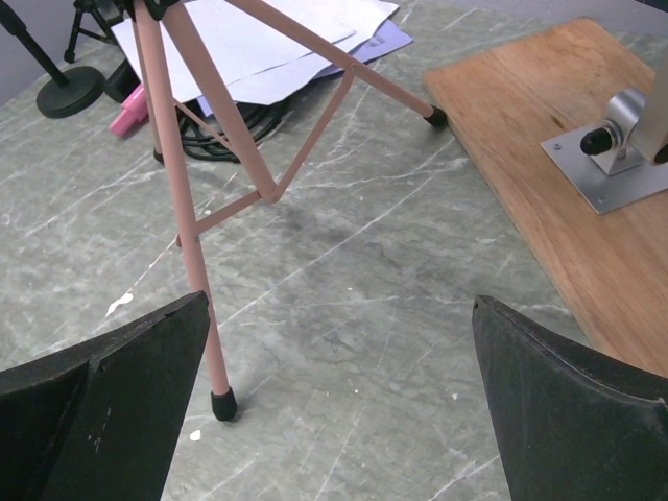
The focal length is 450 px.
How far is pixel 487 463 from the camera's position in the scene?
32.1cm

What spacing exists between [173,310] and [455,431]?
0.915 feet

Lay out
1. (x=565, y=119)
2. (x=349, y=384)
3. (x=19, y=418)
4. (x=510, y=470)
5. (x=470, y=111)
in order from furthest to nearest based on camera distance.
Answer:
(x=470, y=111)
(x=565, y=119)
(x=349, y=384)
(x=510, y=470)
(x=19, y=418)

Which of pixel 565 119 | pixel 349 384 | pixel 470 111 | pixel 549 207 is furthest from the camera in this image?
pixel 470 111

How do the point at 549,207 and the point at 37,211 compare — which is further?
the point at 37,211

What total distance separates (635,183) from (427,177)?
19.2 centimetres

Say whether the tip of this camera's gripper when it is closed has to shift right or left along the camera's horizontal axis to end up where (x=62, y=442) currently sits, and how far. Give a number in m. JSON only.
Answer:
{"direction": "left", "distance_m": 0.047}

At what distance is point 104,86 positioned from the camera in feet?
2.217

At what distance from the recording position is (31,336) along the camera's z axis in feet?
1.594

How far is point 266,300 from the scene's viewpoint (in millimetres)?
441

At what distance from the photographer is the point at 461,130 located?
0.485 metres

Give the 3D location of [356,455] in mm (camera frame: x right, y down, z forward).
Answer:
(18, 157, 346)

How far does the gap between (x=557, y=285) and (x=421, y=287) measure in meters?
0.115

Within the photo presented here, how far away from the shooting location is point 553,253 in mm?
384

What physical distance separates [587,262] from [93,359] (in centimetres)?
38.4

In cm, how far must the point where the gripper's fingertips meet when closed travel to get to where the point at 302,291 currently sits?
29.0

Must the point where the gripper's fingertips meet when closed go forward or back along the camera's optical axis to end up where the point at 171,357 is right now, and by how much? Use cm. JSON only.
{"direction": "back", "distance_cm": 2.8}

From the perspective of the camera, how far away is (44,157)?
65.9cm

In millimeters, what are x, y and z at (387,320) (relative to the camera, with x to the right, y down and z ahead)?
(48, 62, 399)

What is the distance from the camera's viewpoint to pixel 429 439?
0.339 m

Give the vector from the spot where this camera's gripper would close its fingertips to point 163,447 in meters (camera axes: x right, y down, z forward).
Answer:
(-0.045, 0.032, -0.031)

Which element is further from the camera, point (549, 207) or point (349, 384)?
point (549, 207)

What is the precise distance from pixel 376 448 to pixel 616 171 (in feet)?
1.062

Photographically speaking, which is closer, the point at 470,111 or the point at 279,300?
the point at 279,300

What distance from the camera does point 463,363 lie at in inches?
14.28

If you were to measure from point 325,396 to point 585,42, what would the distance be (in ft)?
1.618

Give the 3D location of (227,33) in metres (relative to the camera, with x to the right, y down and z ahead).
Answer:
(-0.156, -0.318, 0.668)
